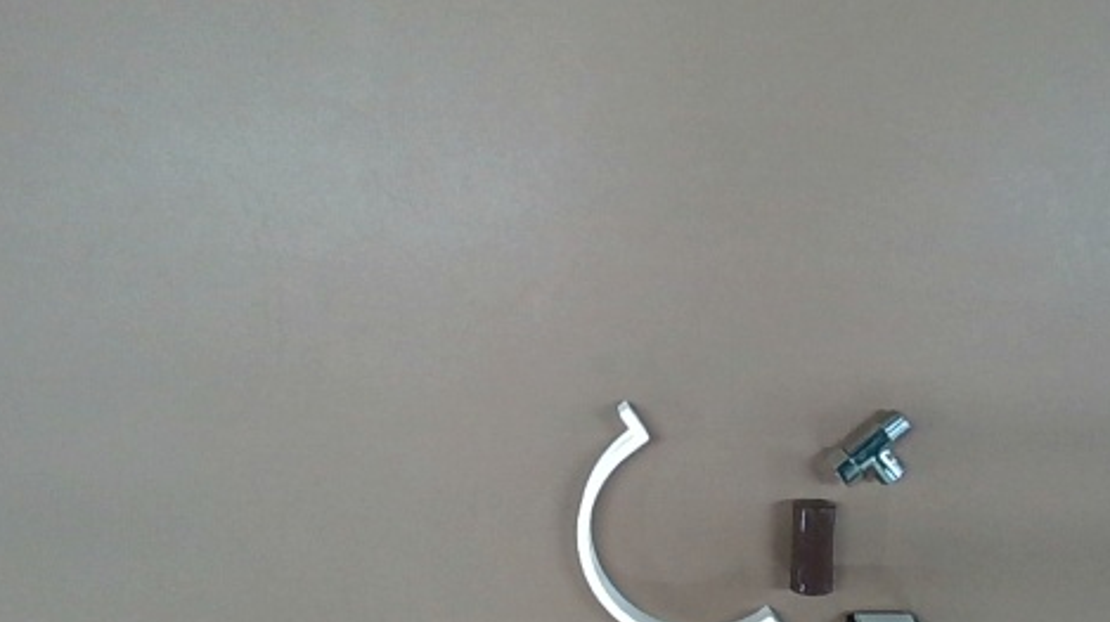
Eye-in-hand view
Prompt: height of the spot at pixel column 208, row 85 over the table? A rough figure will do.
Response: About 0.00 meters.

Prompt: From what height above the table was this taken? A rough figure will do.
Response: About 0.61 meters.

